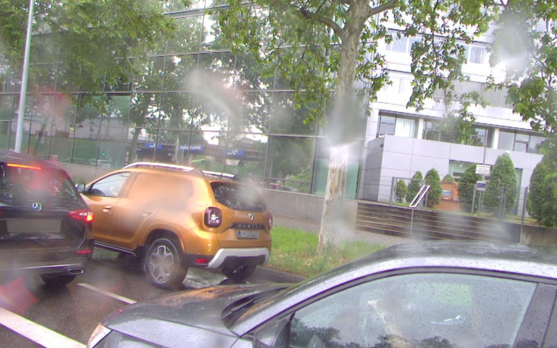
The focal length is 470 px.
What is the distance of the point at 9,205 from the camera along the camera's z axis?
4872mm

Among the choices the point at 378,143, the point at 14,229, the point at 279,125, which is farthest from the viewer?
the point at 378,143

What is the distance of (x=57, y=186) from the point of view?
516 cm

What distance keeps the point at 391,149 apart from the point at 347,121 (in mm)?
28520

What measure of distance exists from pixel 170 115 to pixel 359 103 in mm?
26953

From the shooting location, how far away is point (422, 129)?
1729 inches

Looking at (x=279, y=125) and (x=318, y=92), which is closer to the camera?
(x=318, y=92)

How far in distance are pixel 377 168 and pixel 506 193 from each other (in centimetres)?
1932

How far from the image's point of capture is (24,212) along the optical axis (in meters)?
4.96

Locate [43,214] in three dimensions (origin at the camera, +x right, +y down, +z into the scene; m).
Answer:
(-2.48, 0.42, 5.11)

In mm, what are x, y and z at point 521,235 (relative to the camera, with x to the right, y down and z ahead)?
(8361, 2020, 15607)

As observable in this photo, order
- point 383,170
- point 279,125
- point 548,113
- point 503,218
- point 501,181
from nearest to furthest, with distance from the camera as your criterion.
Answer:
point 548,113 → point 503,218 → point 501,181 → point 279,125 → point 383,170

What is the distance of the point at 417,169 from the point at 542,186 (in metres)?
20.9

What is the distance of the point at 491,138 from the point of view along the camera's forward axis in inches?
1757

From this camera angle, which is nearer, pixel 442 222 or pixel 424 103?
pixel 424 103

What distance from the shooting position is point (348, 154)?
993 cm

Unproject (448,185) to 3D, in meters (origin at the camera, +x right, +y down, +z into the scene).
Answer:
(11.87, 0.77, 31.97)

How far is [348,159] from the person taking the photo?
9937mm

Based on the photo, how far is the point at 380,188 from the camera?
37204 mm

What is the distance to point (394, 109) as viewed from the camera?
43383mm

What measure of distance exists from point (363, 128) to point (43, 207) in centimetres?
1549

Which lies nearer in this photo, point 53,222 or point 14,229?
point 14,229

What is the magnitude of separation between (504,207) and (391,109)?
86.7 ft
